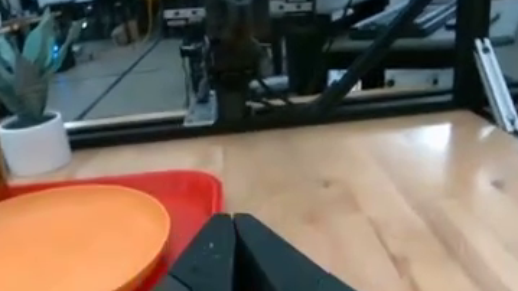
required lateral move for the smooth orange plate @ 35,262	left
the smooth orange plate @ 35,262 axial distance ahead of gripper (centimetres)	30.0
